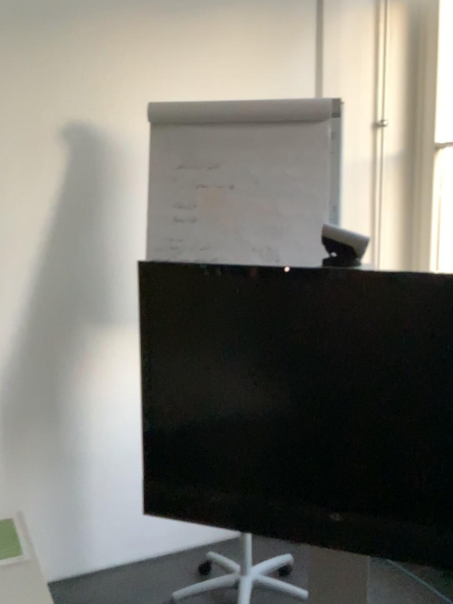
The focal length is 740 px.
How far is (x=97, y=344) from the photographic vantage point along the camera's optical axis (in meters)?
3.06

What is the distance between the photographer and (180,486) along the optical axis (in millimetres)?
2369

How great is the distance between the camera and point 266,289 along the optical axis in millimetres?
2176

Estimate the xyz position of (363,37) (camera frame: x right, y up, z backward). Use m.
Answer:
(0.63, 1.22, -3.40)

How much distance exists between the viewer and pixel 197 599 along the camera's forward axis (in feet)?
9.34

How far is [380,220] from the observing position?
3.60 m

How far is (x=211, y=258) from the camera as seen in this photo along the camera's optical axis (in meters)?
2.72

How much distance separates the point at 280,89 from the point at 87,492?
193 cm

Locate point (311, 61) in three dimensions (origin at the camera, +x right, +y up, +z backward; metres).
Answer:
(0.38, 1.08, -3.31)

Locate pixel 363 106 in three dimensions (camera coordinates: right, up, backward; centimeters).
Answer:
(64, 92, -346)

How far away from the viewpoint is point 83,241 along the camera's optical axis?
9.79 feet

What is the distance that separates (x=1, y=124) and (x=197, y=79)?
830 millimetres

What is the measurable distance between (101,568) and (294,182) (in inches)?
71.9

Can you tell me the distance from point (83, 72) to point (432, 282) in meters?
1.66

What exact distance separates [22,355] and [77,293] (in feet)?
1.07

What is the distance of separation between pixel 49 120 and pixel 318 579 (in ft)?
6.29

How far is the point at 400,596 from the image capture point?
2.90 metres

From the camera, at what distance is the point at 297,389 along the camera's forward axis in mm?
2185
